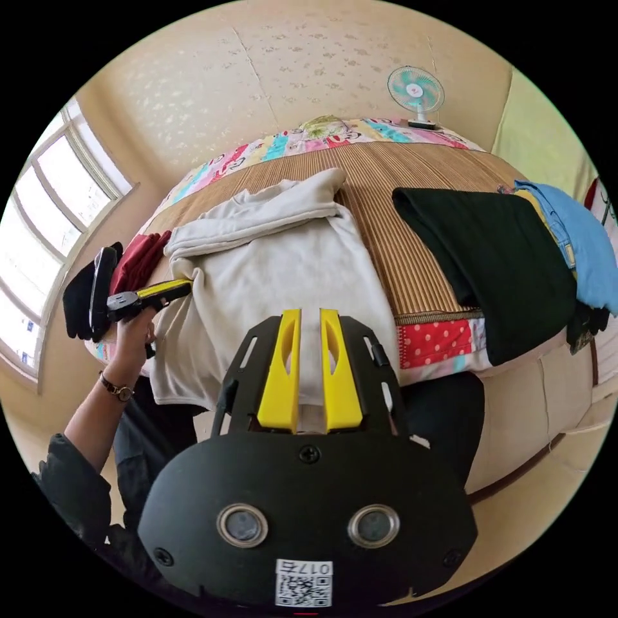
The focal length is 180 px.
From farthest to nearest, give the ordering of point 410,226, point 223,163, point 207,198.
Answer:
point 223,163, point 207,198, point 410,226

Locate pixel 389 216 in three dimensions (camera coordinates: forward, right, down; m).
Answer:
(0.345, 0.180, -0.219)

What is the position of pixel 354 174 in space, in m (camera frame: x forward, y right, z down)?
(0.473, 0.147, -0.457)

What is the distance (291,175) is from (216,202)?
0.330 meters

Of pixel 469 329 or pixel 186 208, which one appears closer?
pixel 469 329

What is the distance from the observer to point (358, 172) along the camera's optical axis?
474mm

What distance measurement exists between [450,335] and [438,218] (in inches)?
8.53

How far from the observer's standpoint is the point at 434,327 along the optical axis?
0.732 feet

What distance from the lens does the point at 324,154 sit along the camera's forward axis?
0.615 meters

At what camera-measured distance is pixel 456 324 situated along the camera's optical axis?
0.705 ft

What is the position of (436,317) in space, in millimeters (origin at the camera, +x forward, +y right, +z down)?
(228, 187, 3)

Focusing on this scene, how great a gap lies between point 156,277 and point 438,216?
2.681 feet

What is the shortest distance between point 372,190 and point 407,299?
350 mm

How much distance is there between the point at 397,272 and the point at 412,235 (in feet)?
0.352

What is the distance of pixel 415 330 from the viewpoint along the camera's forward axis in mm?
230

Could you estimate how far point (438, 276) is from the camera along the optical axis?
256 mm

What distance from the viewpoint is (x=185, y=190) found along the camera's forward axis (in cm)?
92.1

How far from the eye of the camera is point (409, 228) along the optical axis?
319 mm

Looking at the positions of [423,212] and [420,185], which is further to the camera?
[420,185]

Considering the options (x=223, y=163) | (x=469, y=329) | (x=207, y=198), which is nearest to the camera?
(x=469, y=329)

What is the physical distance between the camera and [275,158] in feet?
2.331

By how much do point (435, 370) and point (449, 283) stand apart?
0.144 meters

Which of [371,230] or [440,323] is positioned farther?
[371,230]
